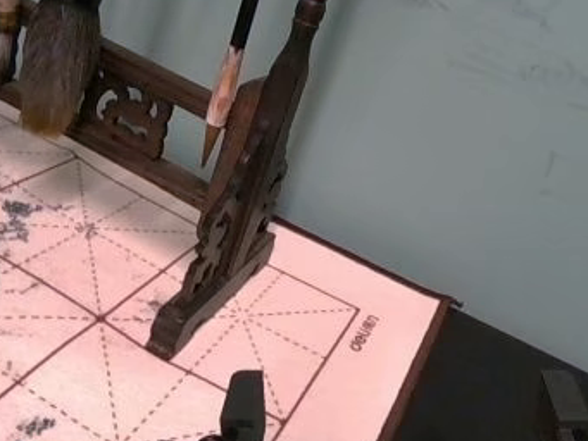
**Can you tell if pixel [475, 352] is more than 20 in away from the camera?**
no

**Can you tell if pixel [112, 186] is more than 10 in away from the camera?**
yes

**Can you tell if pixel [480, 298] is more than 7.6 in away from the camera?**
yes

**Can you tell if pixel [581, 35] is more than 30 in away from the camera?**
no

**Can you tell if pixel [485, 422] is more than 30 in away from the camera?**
no

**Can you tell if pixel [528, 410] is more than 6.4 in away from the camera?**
yes

